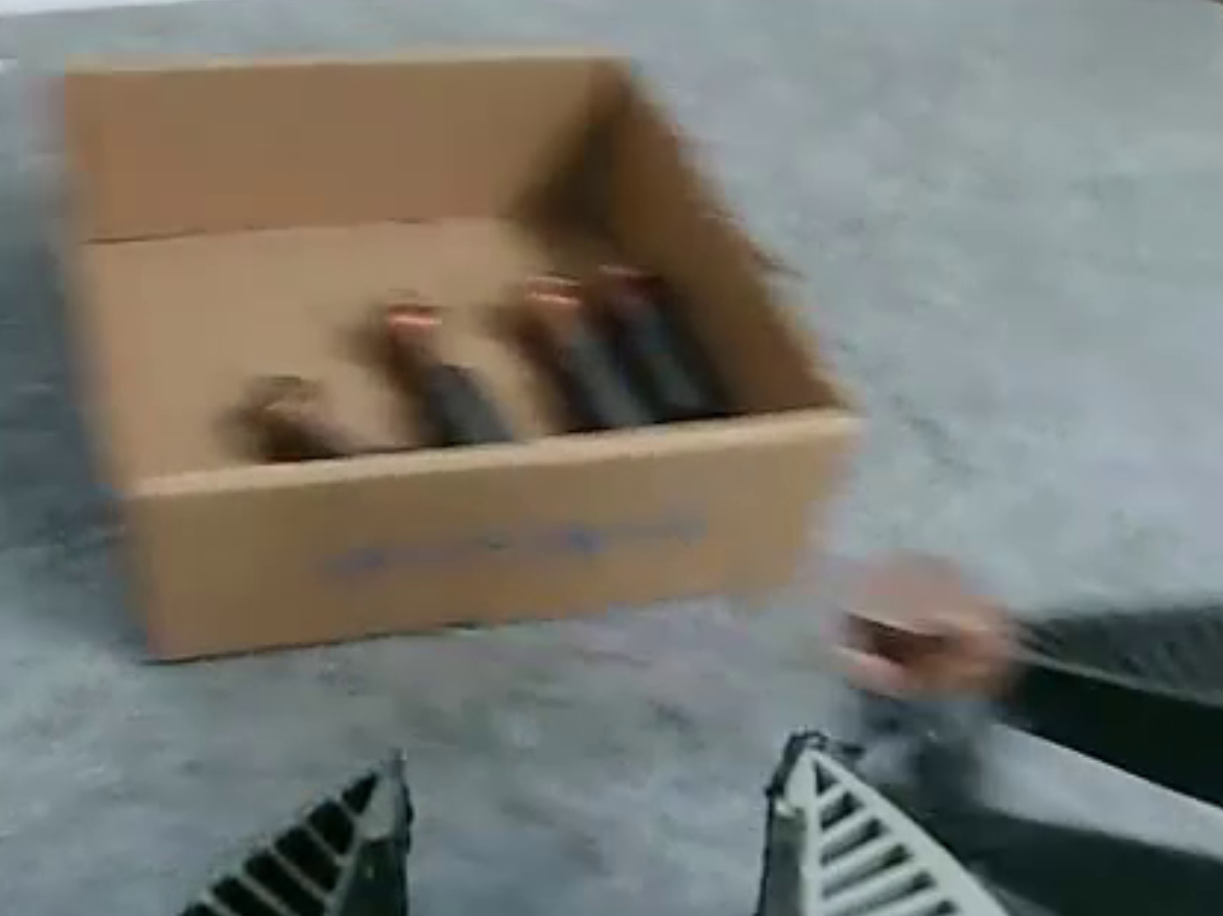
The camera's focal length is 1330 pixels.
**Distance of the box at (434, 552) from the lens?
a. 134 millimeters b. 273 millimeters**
b

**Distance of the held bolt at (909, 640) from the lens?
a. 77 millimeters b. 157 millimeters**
b

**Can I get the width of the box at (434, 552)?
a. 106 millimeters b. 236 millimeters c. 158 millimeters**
c

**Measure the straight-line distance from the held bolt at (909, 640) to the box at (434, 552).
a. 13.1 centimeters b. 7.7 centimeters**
a

